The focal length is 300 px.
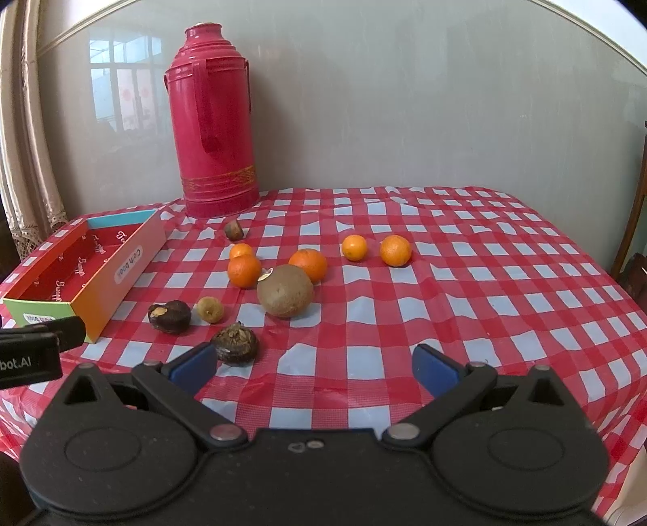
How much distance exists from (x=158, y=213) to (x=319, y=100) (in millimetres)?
382

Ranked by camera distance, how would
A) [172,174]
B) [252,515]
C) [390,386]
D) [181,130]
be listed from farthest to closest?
[172,174] > [181,130] > [390,386] > [252,515]

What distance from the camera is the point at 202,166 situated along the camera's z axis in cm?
47.0

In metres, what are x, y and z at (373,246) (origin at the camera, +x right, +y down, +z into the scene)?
(0.078, -0.038, 0.401)

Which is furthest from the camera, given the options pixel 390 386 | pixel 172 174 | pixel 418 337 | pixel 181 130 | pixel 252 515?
pixel 172 174

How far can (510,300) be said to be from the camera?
29.1 cm

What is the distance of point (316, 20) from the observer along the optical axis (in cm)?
44.4

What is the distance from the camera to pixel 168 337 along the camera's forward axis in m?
0.273

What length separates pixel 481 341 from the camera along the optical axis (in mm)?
247

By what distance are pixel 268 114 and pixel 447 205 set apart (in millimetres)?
404

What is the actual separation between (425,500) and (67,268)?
54.2 cm

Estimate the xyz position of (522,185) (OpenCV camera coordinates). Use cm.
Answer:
(52.6, -22.5, 61.2)

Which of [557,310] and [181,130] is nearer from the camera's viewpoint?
[557,310]

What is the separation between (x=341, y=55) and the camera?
19.16 inches

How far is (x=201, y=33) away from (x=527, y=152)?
758 millimetres

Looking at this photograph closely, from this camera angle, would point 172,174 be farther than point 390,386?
Yes

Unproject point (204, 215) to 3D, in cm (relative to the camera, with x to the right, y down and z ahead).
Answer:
(-20.3, -10.8, 51.7)

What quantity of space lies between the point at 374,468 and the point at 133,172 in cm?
78.7

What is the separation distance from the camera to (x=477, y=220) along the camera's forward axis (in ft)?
1.553

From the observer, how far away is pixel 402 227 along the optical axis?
0.458 metres

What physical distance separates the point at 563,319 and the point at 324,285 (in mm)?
286

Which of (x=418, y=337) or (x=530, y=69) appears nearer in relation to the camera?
(x=418, y=337)

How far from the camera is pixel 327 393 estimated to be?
0.218 m
